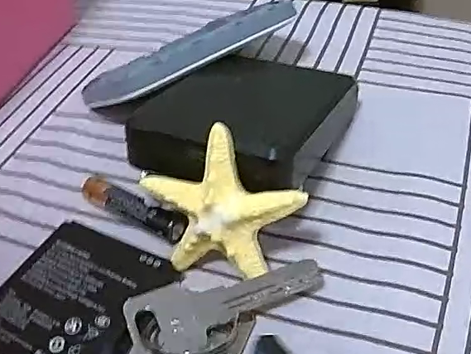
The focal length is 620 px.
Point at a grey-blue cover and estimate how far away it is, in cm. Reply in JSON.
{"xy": [186, 54], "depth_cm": 25.2}
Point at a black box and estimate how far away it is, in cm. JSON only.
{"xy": [244, 126], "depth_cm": 20.3}
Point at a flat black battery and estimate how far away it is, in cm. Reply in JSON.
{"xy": [63, 303], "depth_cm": 19.2}
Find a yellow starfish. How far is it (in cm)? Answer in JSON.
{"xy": [224, 211], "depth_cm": 18.1}
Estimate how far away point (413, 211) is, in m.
0.21
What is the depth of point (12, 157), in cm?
26.4
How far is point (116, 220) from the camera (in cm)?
22.6
